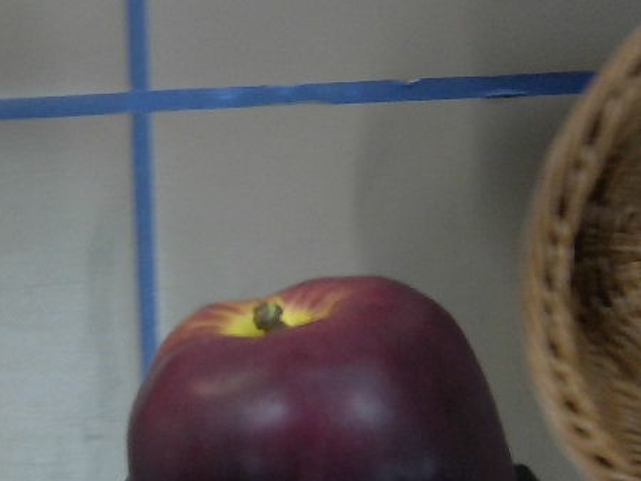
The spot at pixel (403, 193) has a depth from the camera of 309 millimeters.
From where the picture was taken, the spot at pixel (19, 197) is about 310 millimeters away.
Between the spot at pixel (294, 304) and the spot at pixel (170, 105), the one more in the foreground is the spot at pixel (294, 304).
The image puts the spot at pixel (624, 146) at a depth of 302 millimeters.
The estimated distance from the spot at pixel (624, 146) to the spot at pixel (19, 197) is 281 millimeters.
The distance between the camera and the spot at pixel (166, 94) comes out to 303 millimeters.
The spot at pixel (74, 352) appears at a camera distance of 321 millimeters.
